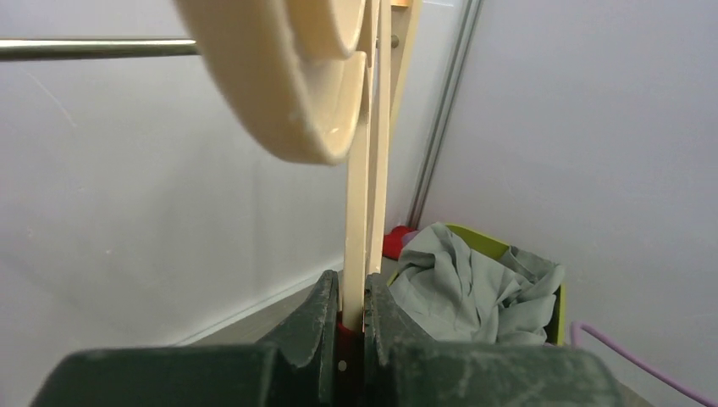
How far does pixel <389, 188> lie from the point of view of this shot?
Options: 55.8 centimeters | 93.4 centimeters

93.4 centimeters

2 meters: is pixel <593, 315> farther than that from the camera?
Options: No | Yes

No

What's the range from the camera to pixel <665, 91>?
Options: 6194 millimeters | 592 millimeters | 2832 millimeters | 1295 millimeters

592 millimeters

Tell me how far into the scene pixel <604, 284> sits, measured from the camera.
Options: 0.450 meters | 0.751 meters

0.751 meters

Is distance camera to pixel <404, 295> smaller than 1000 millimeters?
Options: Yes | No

Yes

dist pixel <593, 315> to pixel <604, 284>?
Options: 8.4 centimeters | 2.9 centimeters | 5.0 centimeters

8.4 centimeters

